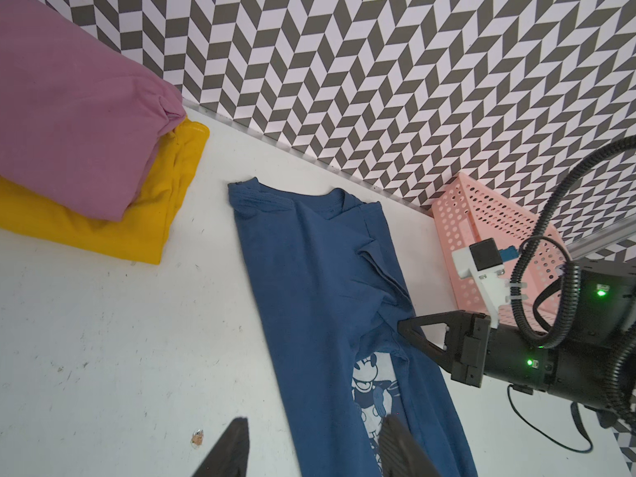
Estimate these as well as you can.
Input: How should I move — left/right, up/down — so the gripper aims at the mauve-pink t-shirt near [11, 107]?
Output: 0.224 m to the left, 0.090 m up
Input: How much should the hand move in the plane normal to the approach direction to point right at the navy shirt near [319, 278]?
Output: 0.032 m to the right, 0.094 m down
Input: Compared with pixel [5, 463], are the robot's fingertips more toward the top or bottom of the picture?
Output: top
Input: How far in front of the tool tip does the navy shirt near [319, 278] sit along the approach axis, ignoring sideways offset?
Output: approx. 0.247 m
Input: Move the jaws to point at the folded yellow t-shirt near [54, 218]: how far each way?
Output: 0.207 m to the left, 0.011 m up
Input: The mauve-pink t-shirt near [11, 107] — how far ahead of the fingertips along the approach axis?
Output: approx. 0.184 m
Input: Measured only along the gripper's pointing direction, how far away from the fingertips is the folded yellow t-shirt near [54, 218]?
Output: approx. 0.164 m
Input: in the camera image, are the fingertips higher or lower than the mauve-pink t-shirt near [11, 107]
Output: lower
